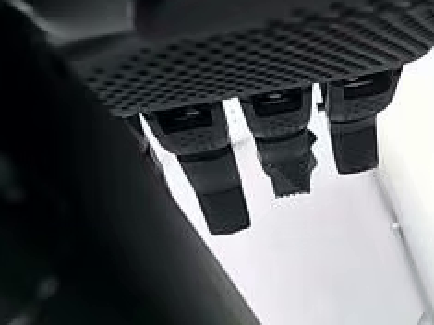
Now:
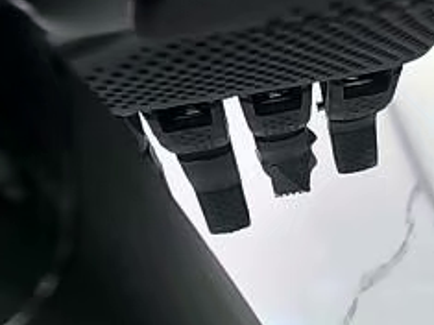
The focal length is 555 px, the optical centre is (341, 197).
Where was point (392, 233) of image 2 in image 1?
out of view
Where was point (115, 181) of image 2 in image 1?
on the gripper
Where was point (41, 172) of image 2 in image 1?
on the gripper
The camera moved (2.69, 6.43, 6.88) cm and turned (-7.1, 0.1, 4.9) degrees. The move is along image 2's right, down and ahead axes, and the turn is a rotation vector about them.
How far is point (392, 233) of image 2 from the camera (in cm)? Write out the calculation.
Match in image 1: out of view, so can't triangulate
Estimated depth ~ 66.6 cm
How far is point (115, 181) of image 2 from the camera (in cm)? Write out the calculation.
Match in image 1: it moves with the camera, so can't triangulate
Estimated depth ~ 5.9 cm
